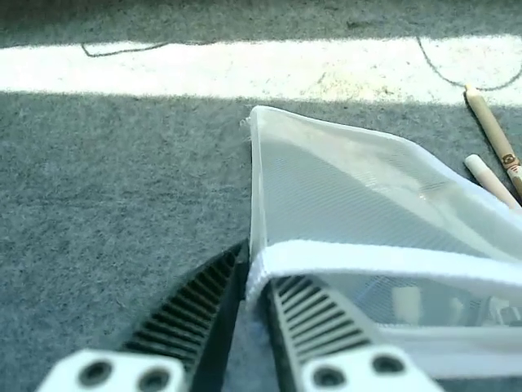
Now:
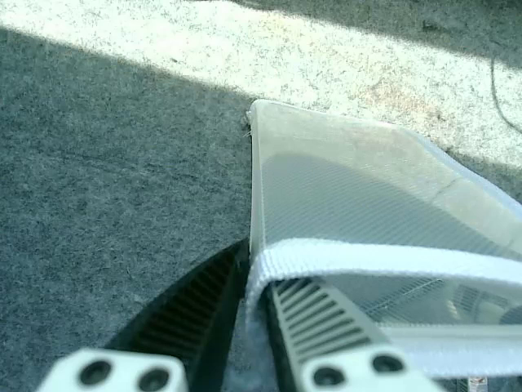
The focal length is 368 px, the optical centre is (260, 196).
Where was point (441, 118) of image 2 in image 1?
[389, 92]
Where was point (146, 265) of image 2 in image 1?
[135, 290]
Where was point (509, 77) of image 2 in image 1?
[437, 46]
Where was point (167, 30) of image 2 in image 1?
[126, 77]
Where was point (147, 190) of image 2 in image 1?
[126, 216]
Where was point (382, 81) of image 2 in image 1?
[325, 74]
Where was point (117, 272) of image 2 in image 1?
[106, 304]
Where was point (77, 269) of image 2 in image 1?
[65, 311]
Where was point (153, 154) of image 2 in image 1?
[128, 182]
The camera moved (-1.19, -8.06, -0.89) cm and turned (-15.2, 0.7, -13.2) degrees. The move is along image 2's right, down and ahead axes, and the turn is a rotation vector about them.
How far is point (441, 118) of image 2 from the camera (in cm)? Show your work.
Same point in image 1: (389, 92)
Lens distortion: small
Without the rotation = (389, 92) rotated by (15.2, -0.7, 13.2) degrees = (432, 14)
Parallax in y = 14 - 118 = -104 px
Pixels from centre = 14 - 196 = -182 px
Depth = (focal length * move down - pixels from centre * move ahead) / parallax = (368 * (-8.06) - (-182) * (-0.89)) / (-104) = (-2966.08 - 161.98) / (-104) = -3128.06 / (-104) = 30.1 cm
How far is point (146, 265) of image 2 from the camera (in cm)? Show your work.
Same point in image 1: (135, 290)
Lens distortion: small
Without the rotation = (135, 290) rotated by (15.2, -0.7, 13.2) degrees = (126, 161)
Parallax in y = 161 - 265 = -104 px
Pixels from centre = 161 - 196 = -35 px
Depth = (focal length * move down - pixels from centre * move ahead) / parallax = (368 * (-8.06) - (-35) * (-0.89)) / (-104) = (-2966.08 - 31.15) / (-104) = -2997.23 / (-104) = 28.8 cm
